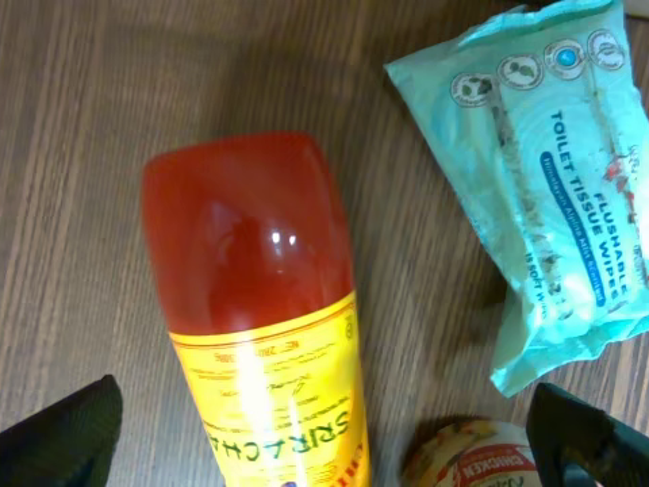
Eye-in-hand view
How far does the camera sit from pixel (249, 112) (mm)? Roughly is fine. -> I'd estimate 171 millimetres.
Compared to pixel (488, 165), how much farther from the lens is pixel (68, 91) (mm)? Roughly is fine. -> Something like 33 millimetres.
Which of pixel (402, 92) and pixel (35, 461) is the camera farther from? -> pixel (402, 92)
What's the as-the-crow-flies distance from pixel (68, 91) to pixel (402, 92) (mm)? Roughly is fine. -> 131 millimetres
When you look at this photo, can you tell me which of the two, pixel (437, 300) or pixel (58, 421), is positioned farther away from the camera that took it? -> That's pixel (437, 300).
